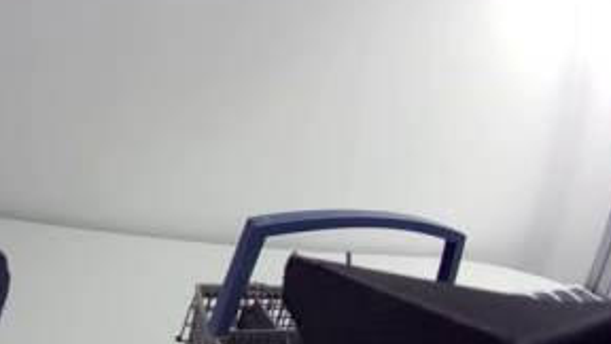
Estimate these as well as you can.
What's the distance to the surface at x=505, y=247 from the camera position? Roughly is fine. Approximately 45 in
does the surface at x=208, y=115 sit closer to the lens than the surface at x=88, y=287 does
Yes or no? No
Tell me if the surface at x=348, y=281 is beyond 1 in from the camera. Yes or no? Yes
